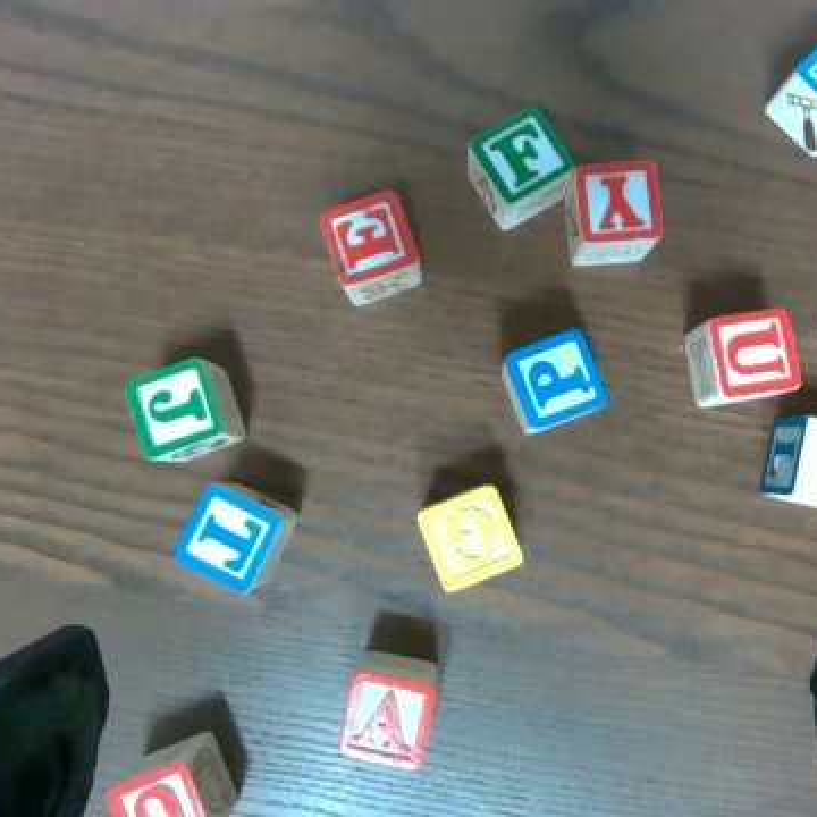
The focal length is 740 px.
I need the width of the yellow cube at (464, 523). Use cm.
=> Around 3.0 cm.
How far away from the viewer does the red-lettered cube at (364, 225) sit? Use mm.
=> Around 272 mm.
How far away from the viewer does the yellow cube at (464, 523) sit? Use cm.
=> Around 26.2 cm.
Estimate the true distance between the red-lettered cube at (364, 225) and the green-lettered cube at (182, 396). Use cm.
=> Around 9.1 cm.
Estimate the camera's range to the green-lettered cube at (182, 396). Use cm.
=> Around 26.6 cm.
